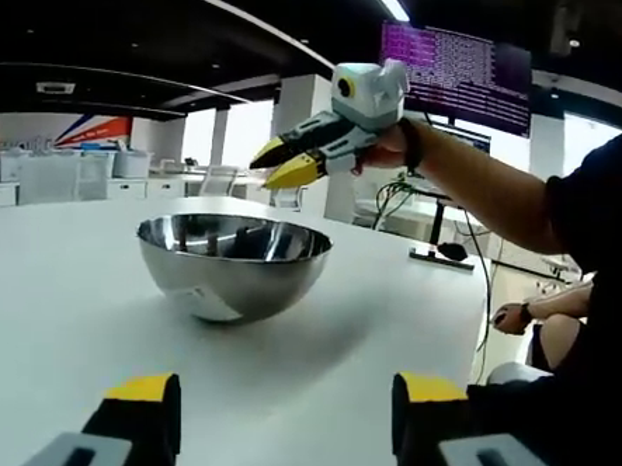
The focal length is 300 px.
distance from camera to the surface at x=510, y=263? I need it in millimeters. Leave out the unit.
3862
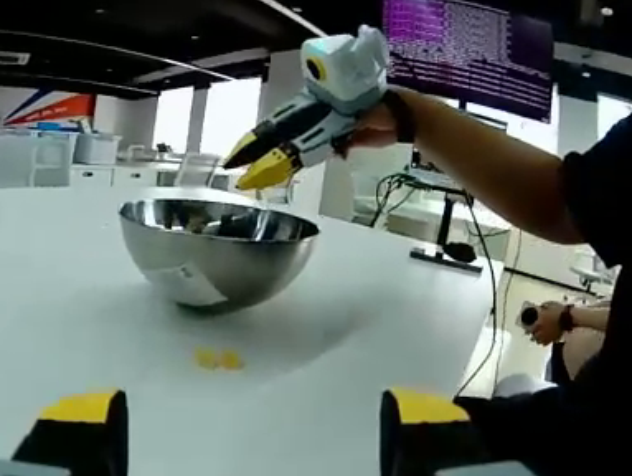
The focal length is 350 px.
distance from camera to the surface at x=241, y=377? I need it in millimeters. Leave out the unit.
229
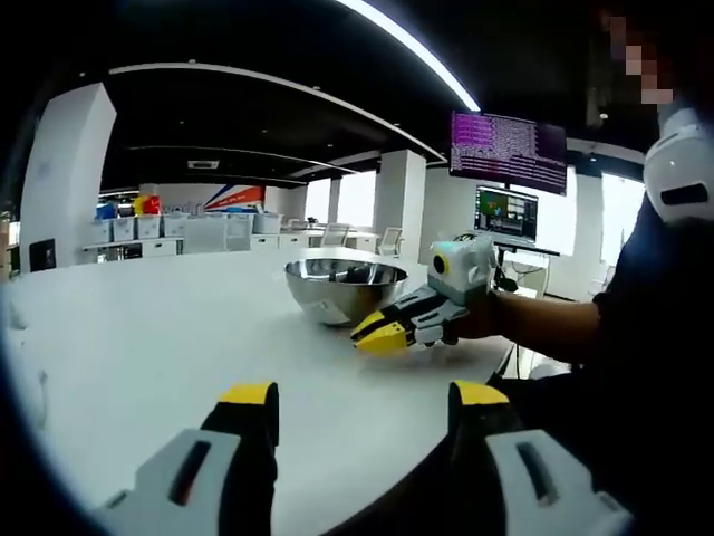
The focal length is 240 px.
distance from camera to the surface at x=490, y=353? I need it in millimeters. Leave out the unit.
304
